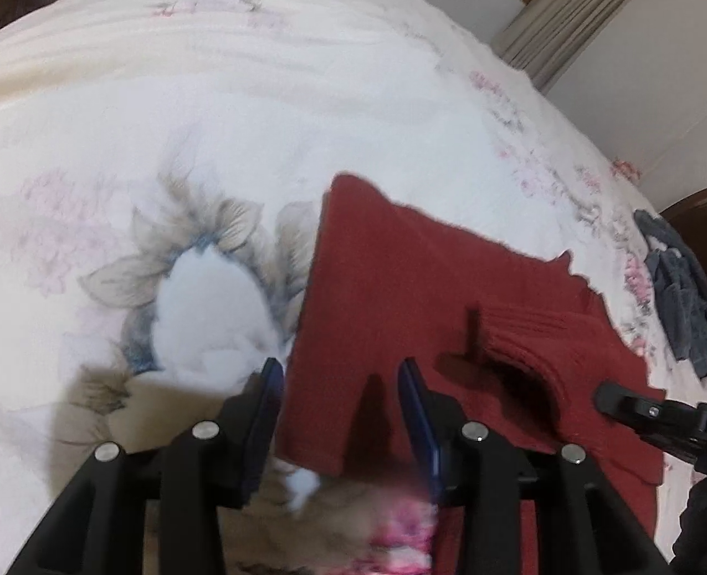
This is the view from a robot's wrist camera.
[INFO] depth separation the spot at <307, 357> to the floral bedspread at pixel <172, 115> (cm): 4.6
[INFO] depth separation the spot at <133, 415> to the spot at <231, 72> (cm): 13.1
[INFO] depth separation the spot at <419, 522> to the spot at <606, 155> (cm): 129.6
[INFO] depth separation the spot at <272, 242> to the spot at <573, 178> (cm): 47.1
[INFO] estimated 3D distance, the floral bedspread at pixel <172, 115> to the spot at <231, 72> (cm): 9.3
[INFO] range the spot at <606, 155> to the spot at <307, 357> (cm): 211.7
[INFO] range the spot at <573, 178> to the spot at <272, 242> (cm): 76.4
